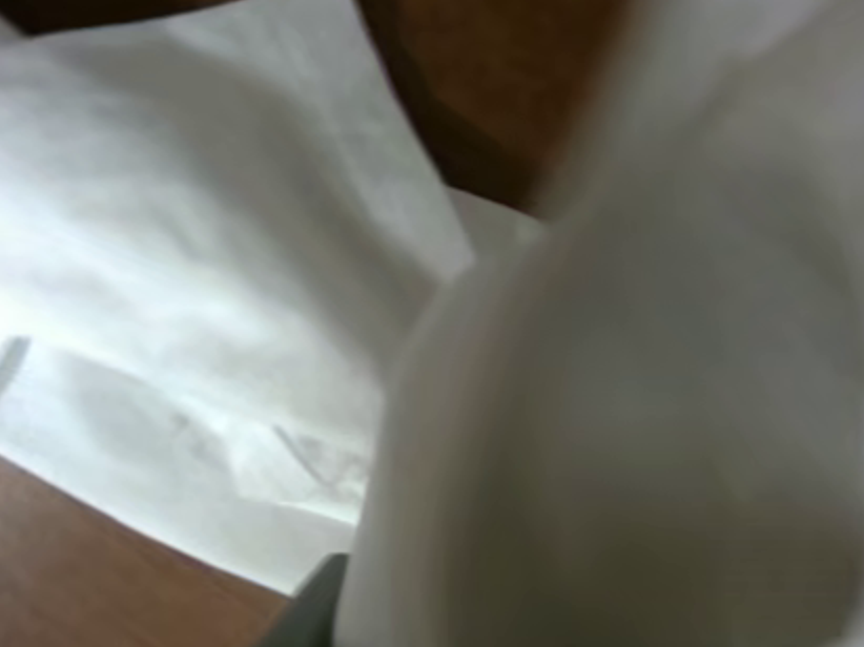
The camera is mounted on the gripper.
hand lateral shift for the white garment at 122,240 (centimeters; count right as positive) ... -7.0
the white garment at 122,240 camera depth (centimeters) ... 15.3
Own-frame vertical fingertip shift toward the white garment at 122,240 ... up
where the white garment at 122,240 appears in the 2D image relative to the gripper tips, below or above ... above
